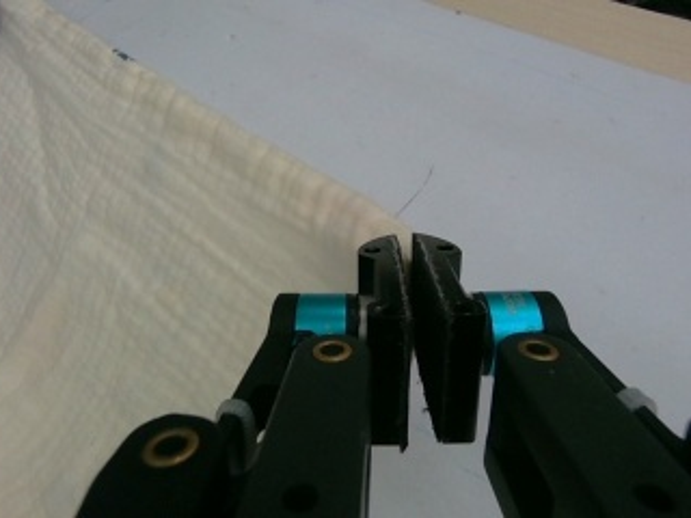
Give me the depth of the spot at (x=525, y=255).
Roughly 7.2in.

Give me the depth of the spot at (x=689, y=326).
Roughly 6.2in.

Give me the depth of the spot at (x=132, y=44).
Roughly 13.3in.

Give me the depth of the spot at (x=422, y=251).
Roughly 4.2in.

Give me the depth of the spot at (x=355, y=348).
Roughly 2.8in.

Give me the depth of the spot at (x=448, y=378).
Roughly 3.2in.

